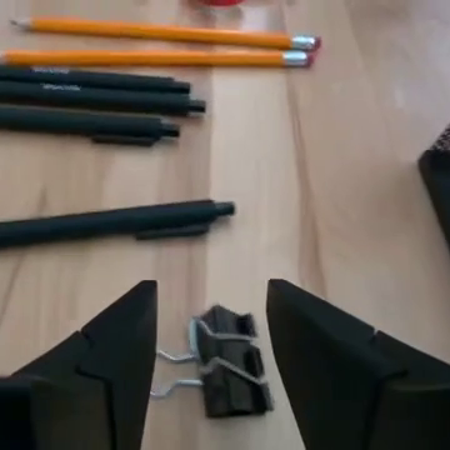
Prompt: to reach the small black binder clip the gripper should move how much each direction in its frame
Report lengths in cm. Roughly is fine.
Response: Right: 1 cm, down: 3 cm and forward: 2 cm

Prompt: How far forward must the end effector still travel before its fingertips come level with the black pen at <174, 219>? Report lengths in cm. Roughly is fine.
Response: 6 cm

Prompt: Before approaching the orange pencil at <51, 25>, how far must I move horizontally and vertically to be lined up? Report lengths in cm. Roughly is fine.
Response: Left: 8 cm and up: 8 cm

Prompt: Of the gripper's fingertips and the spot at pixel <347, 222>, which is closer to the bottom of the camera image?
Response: The gripper's fingertips

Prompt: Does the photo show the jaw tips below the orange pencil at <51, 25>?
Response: Yes

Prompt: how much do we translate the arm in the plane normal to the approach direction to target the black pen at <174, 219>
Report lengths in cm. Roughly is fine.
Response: Left: 1 cm and up: 0 cm

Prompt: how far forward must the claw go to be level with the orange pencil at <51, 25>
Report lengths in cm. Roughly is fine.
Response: 17 cm

